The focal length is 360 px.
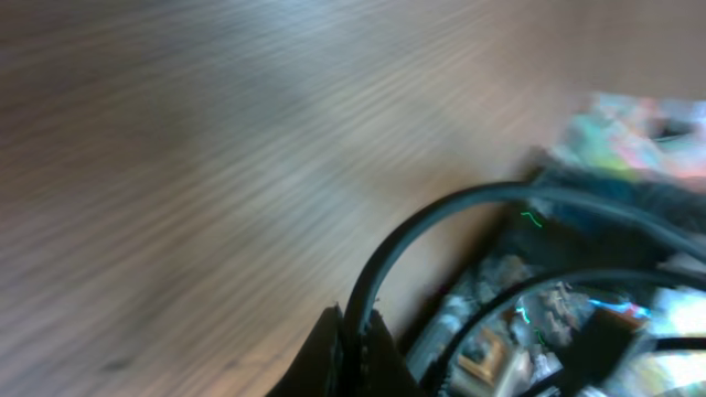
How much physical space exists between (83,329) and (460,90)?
19.5 cm

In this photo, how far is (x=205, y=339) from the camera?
0.435 feet

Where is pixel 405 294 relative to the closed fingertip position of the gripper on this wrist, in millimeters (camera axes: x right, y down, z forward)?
(36, 30, 146)

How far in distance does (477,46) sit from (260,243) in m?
0.157

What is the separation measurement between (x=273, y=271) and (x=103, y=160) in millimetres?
75

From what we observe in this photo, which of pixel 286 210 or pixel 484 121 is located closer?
pixel 286 210

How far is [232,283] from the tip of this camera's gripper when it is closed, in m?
0.058

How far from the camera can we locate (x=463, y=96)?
0.206 meters

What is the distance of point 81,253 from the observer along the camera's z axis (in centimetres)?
9.2

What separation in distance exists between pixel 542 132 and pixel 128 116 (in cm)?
35.0

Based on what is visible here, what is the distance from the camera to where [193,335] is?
0.128 m

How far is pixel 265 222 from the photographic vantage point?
0.435ft

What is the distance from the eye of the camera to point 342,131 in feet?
0.476

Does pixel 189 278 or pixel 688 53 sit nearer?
pixel 189 278

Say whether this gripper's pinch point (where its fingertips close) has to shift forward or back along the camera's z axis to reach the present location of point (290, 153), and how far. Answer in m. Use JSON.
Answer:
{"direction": "forward", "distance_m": 0.034}

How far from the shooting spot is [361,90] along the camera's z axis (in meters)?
0.144

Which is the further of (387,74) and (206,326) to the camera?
(387,74)

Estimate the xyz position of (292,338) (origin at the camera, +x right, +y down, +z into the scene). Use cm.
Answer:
(-2.9, 6.7, 17.2)

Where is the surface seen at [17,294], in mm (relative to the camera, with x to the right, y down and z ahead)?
(-81, 23, 85)

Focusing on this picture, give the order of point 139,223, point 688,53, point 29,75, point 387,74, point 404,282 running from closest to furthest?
point 29,75
point 139,223
point 387,74
point 404,282
point 688,53

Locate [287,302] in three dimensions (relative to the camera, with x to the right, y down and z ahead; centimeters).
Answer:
(-2.9, 4.6, 15.9)

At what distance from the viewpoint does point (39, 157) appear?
0.079 m

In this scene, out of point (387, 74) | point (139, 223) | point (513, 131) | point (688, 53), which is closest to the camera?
point (139, 223)

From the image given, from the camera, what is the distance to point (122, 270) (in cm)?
10.1

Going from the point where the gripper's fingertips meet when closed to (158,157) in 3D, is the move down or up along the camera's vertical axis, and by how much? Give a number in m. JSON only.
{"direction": "up", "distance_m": 0.045}

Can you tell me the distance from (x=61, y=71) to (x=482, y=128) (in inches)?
8.75
